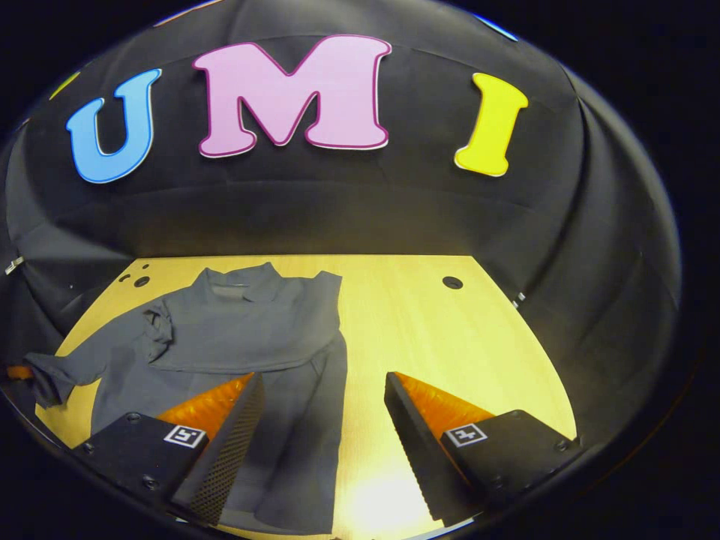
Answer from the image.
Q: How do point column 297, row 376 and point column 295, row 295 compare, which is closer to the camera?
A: point column 297, row 376
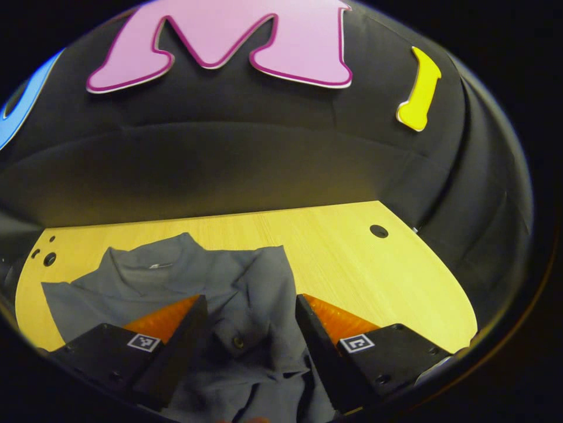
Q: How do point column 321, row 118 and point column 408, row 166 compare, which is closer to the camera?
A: point column 321, row 118
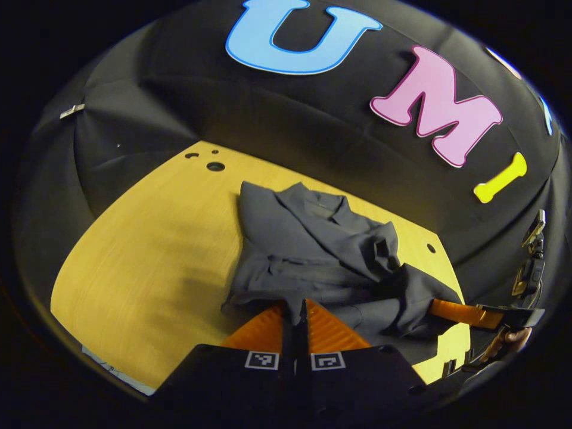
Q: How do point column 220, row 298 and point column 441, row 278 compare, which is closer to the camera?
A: point column 220, row 298
